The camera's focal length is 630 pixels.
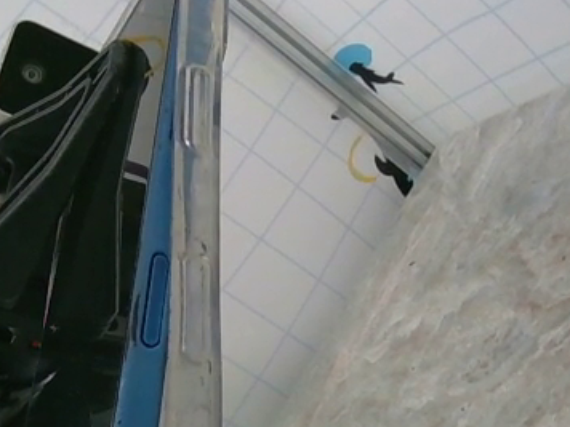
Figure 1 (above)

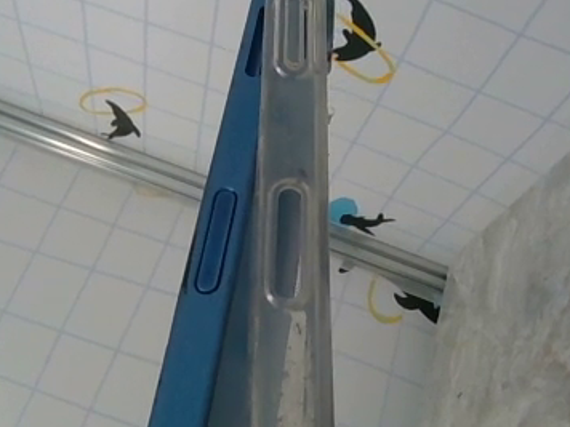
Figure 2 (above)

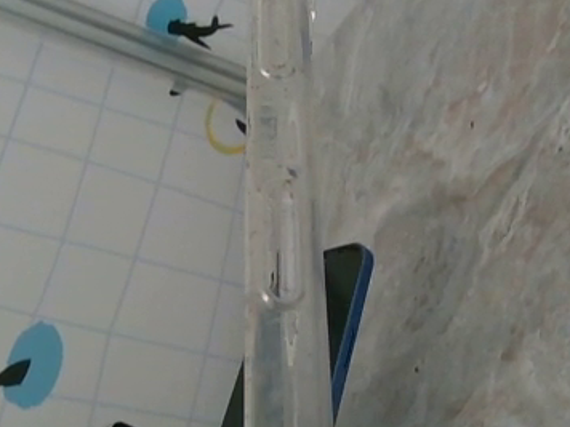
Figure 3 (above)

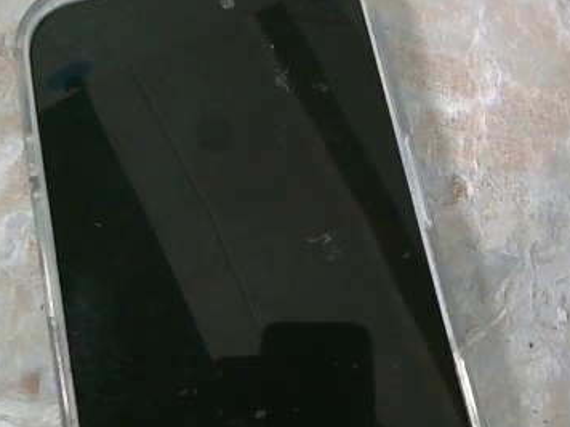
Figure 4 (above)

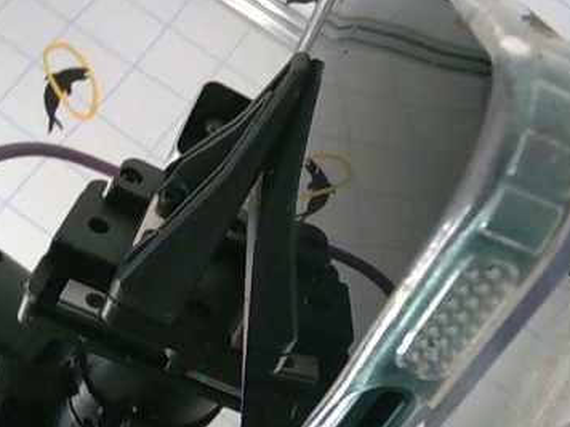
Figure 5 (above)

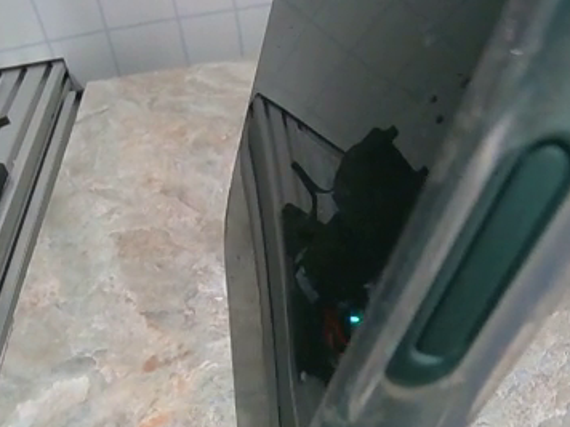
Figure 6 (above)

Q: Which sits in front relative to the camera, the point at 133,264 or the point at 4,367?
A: The point at 4,367
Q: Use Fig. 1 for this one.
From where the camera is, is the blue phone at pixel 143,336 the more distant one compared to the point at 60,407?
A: No
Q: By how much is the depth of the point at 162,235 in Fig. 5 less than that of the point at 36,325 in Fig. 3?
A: 443 mm
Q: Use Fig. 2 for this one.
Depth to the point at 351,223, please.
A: 867 mm
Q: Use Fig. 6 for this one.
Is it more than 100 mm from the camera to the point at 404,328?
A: No
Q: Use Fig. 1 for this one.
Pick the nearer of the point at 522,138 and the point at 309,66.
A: The point at 522,138
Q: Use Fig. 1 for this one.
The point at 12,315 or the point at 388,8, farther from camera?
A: The point at 388,8
